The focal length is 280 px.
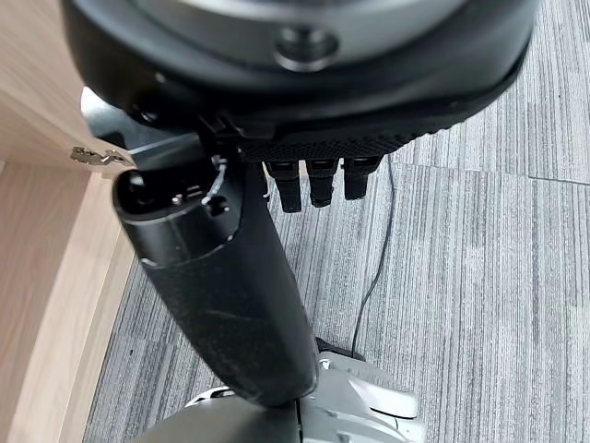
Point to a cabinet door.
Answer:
(36,91)

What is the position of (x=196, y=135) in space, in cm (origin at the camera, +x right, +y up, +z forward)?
(-2.1, 2.1, 6.1)

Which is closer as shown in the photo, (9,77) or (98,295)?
(9,77)

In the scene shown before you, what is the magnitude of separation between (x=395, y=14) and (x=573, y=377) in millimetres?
692

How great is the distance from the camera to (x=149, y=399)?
52.7 cm

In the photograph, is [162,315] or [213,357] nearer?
[213,357]

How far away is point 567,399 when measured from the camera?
0.460 metres

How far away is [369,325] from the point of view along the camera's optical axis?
1.699ft

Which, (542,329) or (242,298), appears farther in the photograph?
(542,329)

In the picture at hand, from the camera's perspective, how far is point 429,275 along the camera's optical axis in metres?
0.528

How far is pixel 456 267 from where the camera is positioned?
0.527m

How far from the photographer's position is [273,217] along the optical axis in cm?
58.6

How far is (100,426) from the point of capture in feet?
1.721

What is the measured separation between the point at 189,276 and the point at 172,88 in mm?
43

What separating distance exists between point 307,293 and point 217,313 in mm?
478

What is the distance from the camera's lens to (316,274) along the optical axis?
54.9 cm

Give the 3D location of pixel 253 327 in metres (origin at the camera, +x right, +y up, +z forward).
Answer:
(-0.012, -0.028, 0.082)

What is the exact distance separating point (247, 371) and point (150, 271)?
4.6 centimetres
